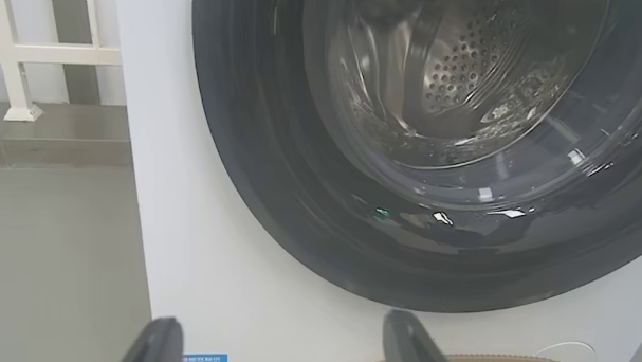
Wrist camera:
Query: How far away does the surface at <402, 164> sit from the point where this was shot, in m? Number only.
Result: 0.513
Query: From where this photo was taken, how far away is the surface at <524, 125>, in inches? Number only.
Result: 21.1
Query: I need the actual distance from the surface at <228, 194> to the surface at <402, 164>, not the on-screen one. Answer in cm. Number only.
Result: 16.9
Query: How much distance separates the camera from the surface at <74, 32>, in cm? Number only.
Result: 126.6
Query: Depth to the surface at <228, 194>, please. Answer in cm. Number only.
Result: 46.3
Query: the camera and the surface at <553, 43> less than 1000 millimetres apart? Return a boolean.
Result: True
